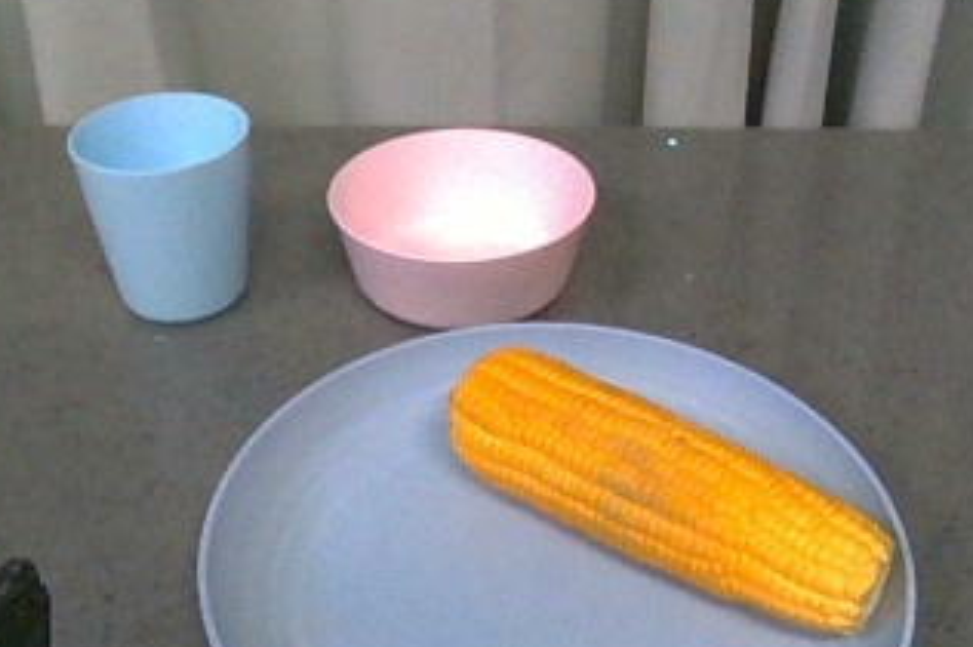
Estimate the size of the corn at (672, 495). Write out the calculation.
Real size ≈ 15.3 cm
Edge pixels: (458, 388), (876, 598)
Size in the image = √((876 − 458)² + (598 − 388)²) = 468 px
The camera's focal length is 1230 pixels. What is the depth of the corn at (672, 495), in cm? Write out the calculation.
Distance from the camera = focal length × real size / size in the image = 1230 × 15.3 / 468 = 40.2 cm
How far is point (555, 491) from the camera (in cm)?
41.0
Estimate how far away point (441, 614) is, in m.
0.399
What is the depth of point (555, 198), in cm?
58.0
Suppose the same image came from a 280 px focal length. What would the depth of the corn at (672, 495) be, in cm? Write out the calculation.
Distance from the camera = focal length × real size / size in the image = 280 × 15.3 / 468 = 9.2 cm
